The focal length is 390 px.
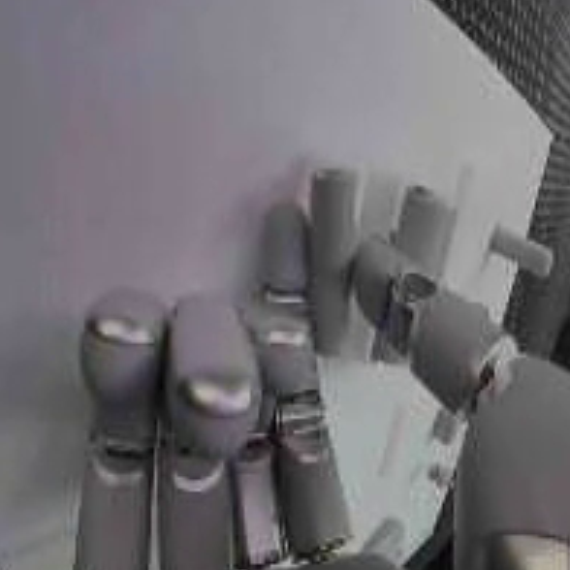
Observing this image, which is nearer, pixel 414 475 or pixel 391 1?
pixel 391 1

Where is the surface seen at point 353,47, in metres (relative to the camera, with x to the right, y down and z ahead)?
(0.024, -0.072, 0.136)

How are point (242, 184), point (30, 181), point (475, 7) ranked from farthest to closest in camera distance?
point (475, 7)
point (242, 184)
point (30, 181)

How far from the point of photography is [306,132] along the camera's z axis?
13.5 cm

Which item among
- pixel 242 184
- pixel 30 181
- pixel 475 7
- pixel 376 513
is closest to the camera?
pixel 30 181

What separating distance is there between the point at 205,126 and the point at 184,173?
0.041ft

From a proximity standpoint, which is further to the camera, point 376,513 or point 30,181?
point 376,513

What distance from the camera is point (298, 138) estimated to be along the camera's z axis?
0.440 feet

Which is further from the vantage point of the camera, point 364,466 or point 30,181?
point 364,466

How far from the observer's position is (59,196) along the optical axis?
9.3 centimetres

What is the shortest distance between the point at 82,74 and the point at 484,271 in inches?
10.21

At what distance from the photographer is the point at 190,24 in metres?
0.101

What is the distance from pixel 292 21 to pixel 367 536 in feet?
0.930

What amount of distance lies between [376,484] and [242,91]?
22.4cm

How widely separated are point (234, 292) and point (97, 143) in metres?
0.060

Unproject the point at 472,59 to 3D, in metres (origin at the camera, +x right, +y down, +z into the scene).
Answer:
(0.098, -0.101, 0.183)

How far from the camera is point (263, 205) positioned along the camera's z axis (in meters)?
0.133

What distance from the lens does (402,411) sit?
0.242 metres

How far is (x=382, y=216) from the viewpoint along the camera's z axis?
171 millimetres

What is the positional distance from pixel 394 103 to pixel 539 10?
0.603 feet

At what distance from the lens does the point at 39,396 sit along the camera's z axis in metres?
0.102

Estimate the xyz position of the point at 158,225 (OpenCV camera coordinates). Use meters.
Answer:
(-0.038, -0.014, 0.113)

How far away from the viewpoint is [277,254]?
0.130 meters
